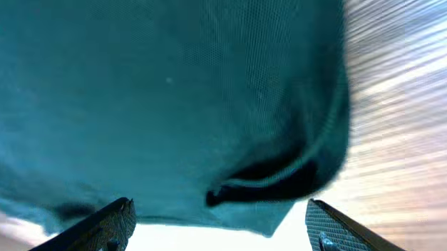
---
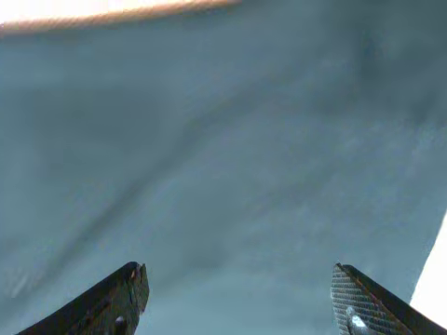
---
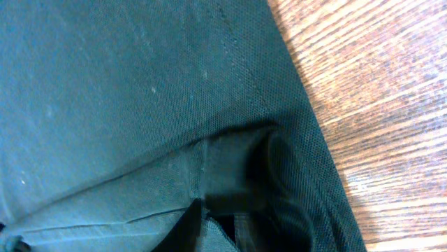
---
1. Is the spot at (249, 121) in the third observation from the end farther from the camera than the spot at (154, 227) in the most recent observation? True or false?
false
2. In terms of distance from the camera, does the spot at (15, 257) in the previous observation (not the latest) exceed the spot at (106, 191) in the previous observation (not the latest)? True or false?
true
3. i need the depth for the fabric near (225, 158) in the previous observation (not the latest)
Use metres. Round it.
0.17
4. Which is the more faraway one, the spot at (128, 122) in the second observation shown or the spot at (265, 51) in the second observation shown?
spot at (128, 122) in the second observation shown
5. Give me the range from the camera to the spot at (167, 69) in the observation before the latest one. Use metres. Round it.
0.15
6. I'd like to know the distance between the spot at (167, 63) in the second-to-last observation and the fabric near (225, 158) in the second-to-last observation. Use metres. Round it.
0.06
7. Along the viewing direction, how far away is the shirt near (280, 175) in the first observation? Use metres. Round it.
0.15
